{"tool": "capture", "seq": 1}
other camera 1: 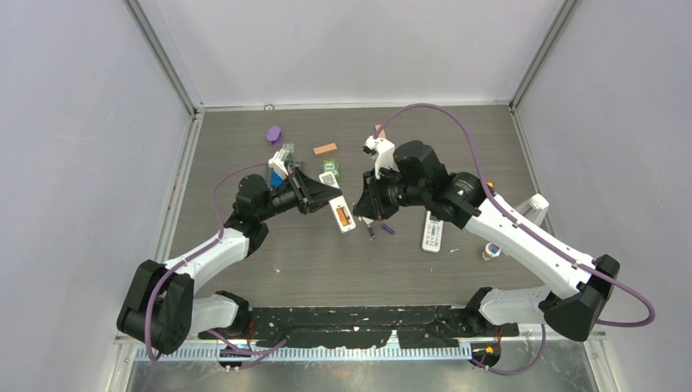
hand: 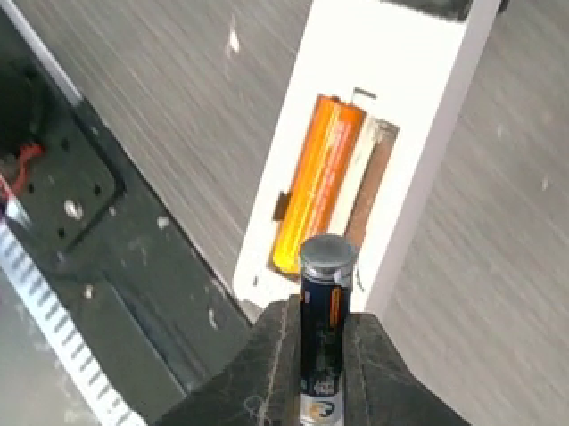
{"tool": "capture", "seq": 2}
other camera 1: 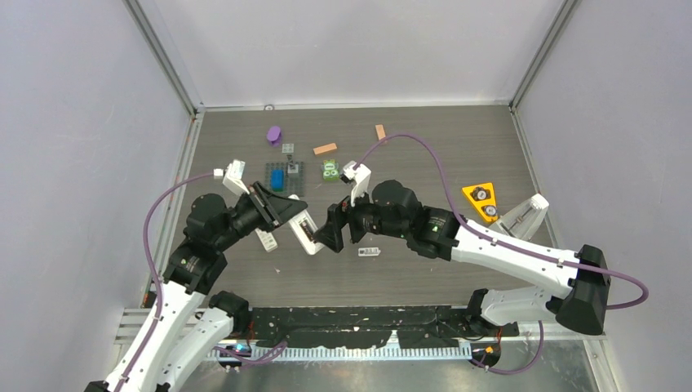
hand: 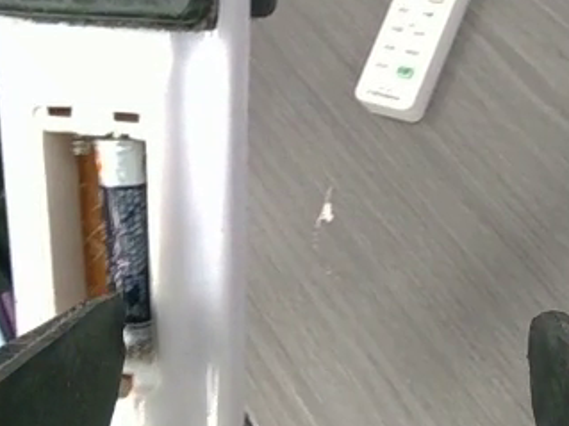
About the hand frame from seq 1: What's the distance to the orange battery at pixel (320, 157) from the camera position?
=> About 0.176 meters from the camera.
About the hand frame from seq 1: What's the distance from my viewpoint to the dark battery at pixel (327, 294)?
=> 0.126 meters or so.
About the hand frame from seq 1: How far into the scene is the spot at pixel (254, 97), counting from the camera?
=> I'd say 0.446 meters.
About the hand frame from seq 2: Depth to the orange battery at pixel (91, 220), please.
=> About 0.159 meters.
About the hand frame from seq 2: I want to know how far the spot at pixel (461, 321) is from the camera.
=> The depth is 0.375 meters.
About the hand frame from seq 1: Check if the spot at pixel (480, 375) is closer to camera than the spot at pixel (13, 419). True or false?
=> true
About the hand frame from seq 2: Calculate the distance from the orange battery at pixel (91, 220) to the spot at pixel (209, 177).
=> I'd say 0.030 meters.
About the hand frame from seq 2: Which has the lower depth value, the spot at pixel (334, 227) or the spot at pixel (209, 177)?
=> The closer one is the spot at pixel (209, 177).
